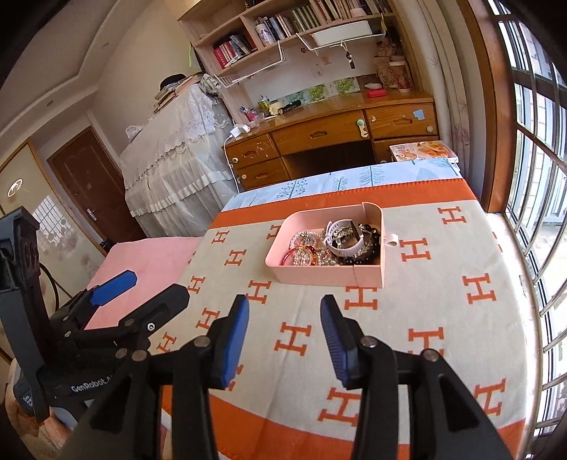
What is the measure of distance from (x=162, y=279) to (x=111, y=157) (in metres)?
3.110

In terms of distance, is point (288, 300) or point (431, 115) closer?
point (288, 300)

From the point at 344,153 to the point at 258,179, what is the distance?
55.0 centimetres

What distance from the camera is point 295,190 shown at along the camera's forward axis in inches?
22.32

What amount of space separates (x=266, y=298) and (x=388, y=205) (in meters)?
0.283

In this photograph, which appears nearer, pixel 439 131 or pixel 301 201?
pixel 301 201

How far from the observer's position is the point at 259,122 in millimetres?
1260

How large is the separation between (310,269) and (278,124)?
3.259 ft

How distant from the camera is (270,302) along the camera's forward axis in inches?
13.29

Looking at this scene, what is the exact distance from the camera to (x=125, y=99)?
154.1cm

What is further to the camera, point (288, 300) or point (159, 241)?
point (159, 241)

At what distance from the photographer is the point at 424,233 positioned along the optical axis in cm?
30.0

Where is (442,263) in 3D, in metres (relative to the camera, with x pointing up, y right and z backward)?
(-0.028, 0.227, -0.251)

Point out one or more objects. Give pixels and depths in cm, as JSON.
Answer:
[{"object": "orange-and-cream blanket", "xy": [443, 300], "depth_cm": 21.7}, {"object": "pink tray", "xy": [318, 276], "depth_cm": 30.4}]

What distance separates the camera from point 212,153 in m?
1.279

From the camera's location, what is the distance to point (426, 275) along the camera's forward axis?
0.252m

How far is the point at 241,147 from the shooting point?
3.780 feet

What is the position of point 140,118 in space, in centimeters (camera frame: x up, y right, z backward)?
(138.3, -158.8, -169.1)
